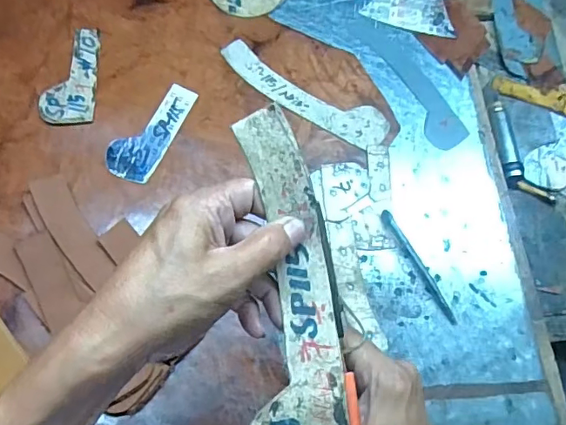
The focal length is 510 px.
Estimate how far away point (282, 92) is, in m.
0.59
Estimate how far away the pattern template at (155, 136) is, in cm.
54.6
